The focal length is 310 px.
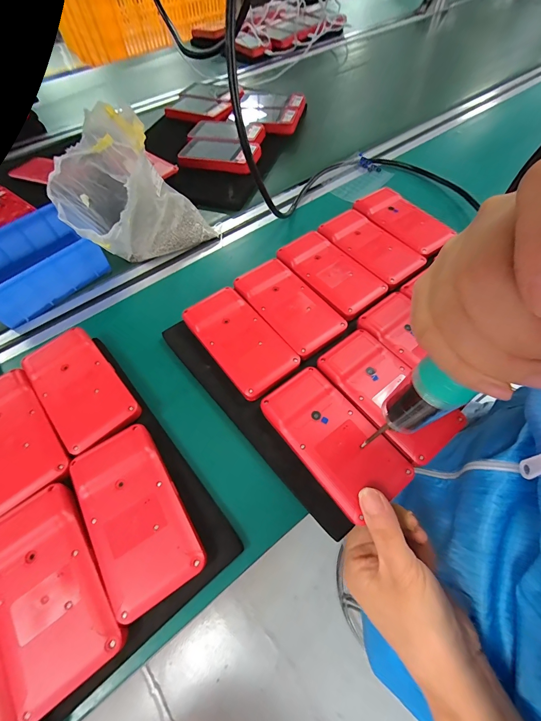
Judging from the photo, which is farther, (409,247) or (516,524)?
(409,247)

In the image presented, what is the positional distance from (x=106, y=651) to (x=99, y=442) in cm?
13.1

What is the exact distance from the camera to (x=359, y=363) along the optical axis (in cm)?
28.1

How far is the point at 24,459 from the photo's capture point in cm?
24.7

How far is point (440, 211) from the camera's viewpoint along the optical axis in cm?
46.8

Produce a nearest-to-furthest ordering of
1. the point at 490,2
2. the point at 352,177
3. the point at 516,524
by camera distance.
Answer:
the point at 516,524 < the point at 352,177 < the point at 490,2

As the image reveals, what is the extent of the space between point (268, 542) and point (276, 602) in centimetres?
73.6

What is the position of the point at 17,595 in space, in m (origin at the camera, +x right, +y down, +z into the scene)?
(-0.163, 0.152, 0.203)

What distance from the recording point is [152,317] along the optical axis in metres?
0.35

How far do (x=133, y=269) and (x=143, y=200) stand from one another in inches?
3.29

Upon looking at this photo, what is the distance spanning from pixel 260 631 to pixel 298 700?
149 mm

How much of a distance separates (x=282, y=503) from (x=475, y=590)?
0.503 feet

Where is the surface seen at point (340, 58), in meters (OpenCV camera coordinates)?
(0.195, -0.839, 0.870)

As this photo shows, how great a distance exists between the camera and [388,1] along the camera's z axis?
1229 mm

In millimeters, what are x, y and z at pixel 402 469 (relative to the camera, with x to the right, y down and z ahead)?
(98, 82, 235)

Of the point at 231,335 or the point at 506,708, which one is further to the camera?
the point at 231,335

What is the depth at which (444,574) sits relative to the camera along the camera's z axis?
0.843 ft

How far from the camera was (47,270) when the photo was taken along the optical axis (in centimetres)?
34.6

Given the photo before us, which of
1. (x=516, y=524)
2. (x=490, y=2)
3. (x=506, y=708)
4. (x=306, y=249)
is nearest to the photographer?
(x=506, y=708)

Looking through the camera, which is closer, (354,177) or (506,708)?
(506,708)

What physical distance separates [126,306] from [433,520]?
39.0 cm

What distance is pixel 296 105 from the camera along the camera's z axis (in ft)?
1.88

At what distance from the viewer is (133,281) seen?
14.87 inches
